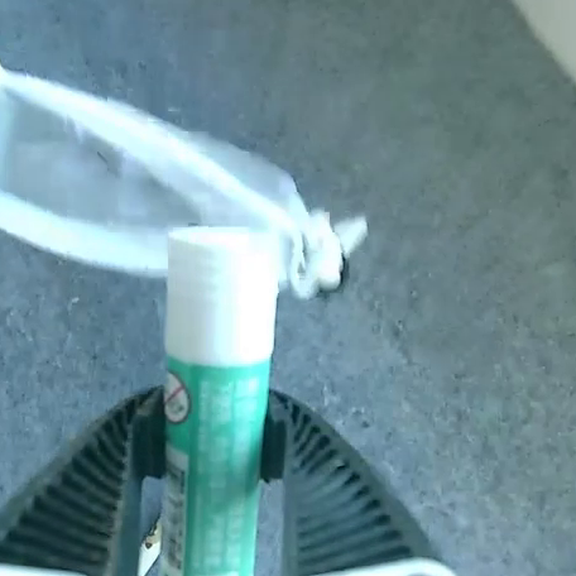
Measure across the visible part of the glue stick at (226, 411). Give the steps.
Actual size ≈ 2.0 cm
Edges: (164, 410), (264, 413)
Apparent size = sqrt((264 - 164)^2 + (413 - 410)^2) = 100 px
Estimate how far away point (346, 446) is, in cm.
10.5
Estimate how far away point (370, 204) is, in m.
0.373
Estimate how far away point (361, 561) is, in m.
0.080
